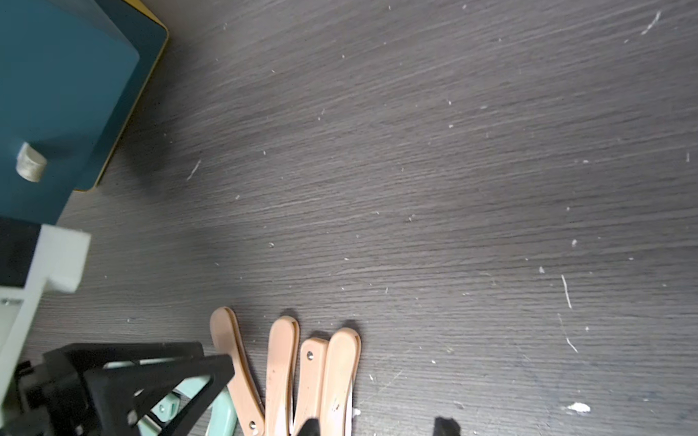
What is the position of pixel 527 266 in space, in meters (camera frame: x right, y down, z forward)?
(0.102, 0.026, 0.183)

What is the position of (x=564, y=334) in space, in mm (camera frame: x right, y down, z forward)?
(116, 59, 170)

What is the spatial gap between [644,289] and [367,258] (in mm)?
158

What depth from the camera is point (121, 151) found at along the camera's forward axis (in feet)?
1.33

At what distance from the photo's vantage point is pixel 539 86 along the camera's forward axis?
0.19 m

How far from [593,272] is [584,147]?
6.3cm

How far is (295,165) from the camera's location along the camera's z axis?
279 millimetres

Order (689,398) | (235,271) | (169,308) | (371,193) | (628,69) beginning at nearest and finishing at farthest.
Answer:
(689,398), (628,69), (371,193), (235,271), (169,308)

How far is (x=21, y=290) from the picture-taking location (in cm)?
18.2

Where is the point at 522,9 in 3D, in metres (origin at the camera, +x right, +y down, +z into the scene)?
(0.104, -0.115, 0.200)

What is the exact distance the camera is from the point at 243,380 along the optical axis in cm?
27.4

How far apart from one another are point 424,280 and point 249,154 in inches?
7.19

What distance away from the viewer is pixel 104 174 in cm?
42.1

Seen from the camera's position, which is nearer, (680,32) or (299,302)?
(680,32)

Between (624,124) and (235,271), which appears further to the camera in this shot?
(235,271)

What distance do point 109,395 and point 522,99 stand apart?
0.27 m

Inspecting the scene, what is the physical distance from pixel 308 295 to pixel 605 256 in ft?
0.63

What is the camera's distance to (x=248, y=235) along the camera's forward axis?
0.977 ft

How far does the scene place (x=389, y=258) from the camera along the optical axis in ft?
0.75

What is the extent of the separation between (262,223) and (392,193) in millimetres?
118

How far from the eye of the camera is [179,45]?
369 millimetres

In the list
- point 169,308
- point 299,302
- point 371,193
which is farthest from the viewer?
point 169,308

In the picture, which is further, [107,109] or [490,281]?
[107,109]
